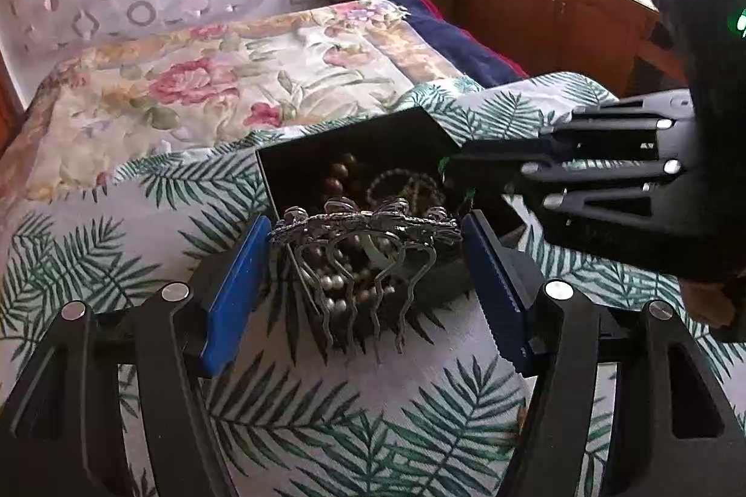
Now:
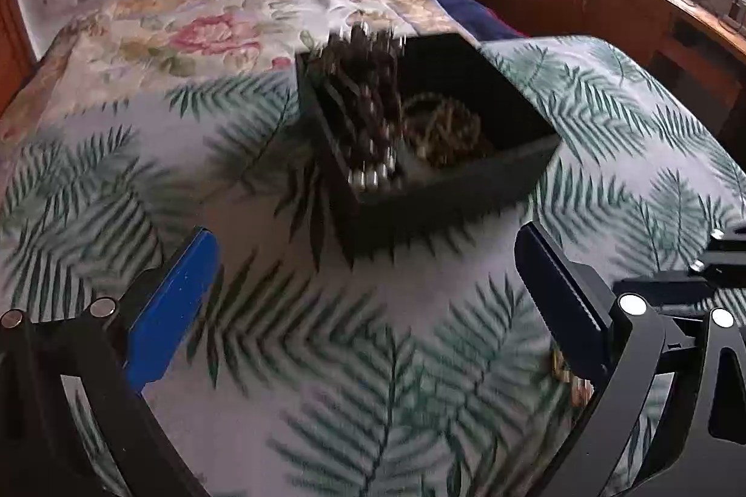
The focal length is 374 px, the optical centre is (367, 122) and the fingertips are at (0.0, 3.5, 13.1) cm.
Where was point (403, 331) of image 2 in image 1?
[377, 415]
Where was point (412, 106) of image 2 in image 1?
[380, 183]
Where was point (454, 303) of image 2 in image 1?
[423, 387]
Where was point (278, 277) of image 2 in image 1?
[260, 370]
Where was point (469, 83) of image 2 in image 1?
[432, 160]
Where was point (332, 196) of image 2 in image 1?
[302, 293]
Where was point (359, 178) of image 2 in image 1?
[324, 280]
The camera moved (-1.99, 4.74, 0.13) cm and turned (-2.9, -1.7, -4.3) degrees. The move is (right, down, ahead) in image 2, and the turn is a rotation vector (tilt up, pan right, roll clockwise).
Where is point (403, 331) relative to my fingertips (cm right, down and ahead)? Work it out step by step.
Match in image 1: (377, 415)
Lens distortion: too large to triangulate
Estimated depth ~ 16.3 cm
Right of the camera ~ 1.8 cm
Down from the camera ~ 10.3 cm
Offset = (right, down, depth) - fingertips = (1.8, 10.3, 16.3) - (0.0, 3.5, 13.1) = (1.8, 6.8, 3.2) cm
Between the fingers? no
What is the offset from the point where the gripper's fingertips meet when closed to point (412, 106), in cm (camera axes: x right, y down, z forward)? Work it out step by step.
Match in image 1: (380, 183)
Lens distortion: small
With the camera's turn undone = (380, 183) rotated by (2.9, 1.7, 4.3) degrees = (387, 165)
Shift in y = 165 - 106 = 59 px
Pixels from centre = 165 - 122 = 43 px
Depth = (focal length * move down - pixels from centre * move ahead) / shift = (374 * 4.74 - 43 * 0.13) / 59 = (1772.76 - 5.59) / 59 = 1767.17 / 59 = 30.0 cm
Right of the camera = (x - centre x) * depth / focal length = (412 - 367) * 30.0 / 374 = 3.6 cm
Down from the camera = (y - centre y) * depth / focal length = (106 - 122) * 30.0 / 374 = -1.3 cm
Offset = (right, down, depth) - fingertips = (3.6, -1.3, 30.0) - (0.0, 3.5, 13.1) = (3.6, -4.8, 16.9) cm
Between the fingers? no
